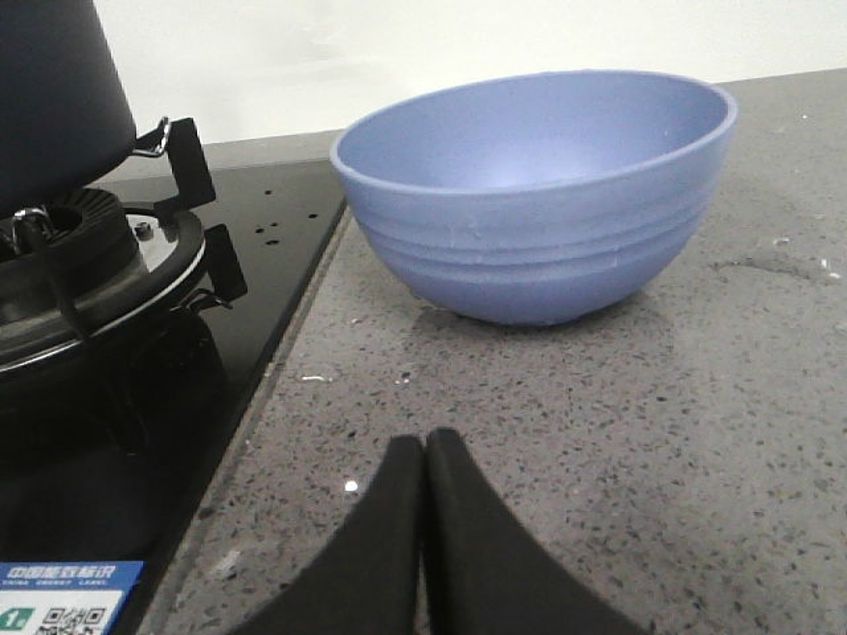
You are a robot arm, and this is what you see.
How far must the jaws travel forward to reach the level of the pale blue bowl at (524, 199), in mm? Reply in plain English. Looking down the gripper's axis, the fingertips are behind the pale blue bowl at (524, 199) by 85 millimetres.
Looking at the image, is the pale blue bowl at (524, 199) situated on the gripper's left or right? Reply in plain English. To reach the pale blue bowl at (524, 199), the hand has to go right.
